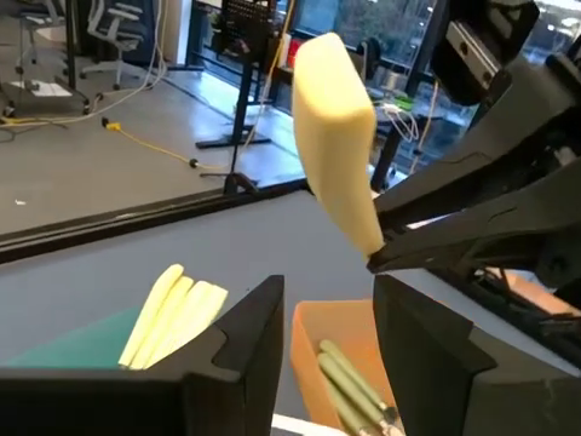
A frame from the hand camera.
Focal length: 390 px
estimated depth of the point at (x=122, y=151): 276 centimetres
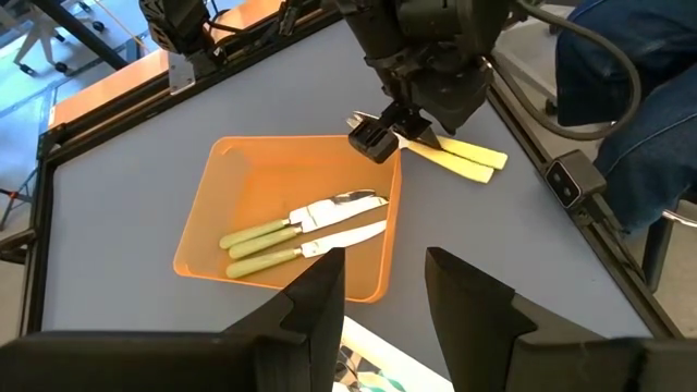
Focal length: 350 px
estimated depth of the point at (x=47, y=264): 57 centimetres
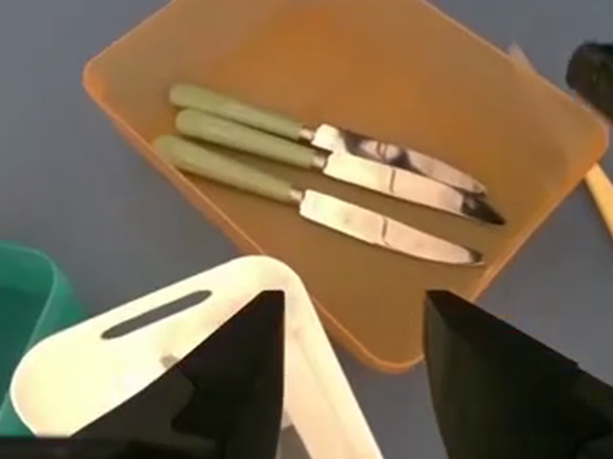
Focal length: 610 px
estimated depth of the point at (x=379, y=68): 43 centimetres
